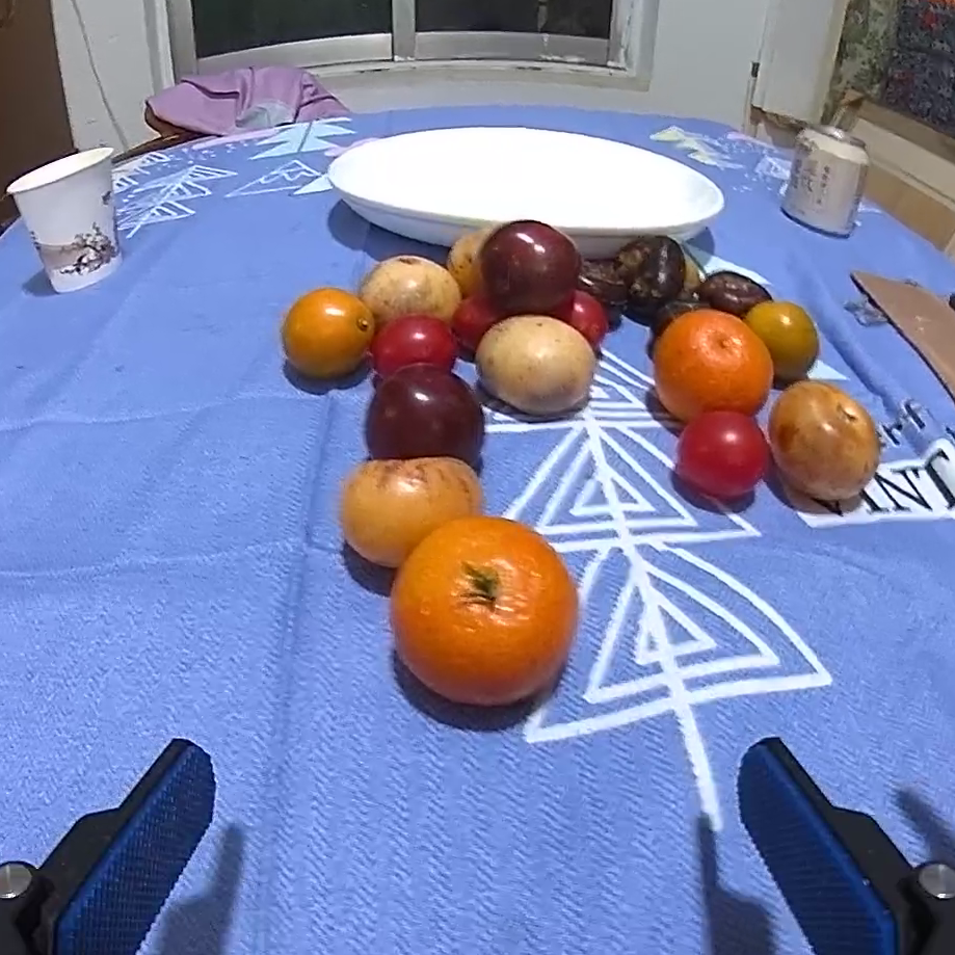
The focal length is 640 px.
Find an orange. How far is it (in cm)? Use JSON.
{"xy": [481, 599], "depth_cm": 13.8}
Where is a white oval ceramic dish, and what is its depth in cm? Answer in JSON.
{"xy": [434, 186], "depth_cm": 39.9}
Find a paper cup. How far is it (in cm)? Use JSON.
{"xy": [65, 200], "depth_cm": 28.2}
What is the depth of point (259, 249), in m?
0.35
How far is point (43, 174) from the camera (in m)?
0.29
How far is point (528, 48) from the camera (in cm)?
119.0
